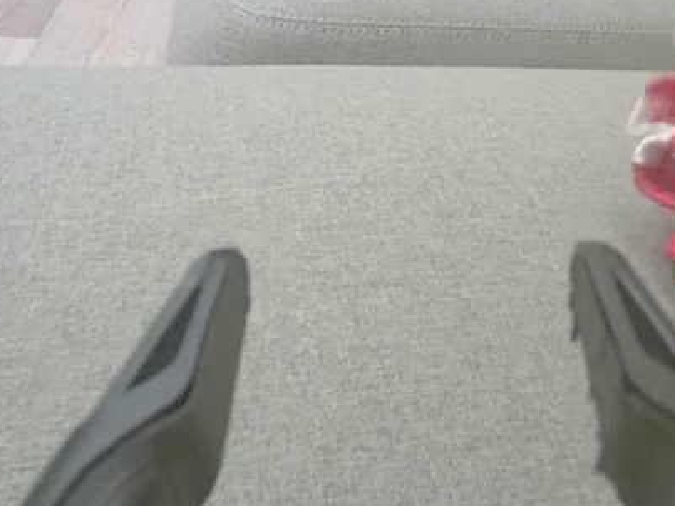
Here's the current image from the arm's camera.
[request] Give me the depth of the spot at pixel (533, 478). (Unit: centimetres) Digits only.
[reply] 22.5
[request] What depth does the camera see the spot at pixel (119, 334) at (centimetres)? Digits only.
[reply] 26.0
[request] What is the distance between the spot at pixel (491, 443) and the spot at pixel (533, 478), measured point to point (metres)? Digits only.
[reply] 0.015
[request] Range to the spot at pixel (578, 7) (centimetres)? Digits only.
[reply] 63.6
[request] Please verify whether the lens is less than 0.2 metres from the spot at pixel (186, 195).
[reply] no
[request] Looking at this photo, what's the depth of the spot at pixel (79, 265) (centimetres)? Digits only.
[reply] 28.7
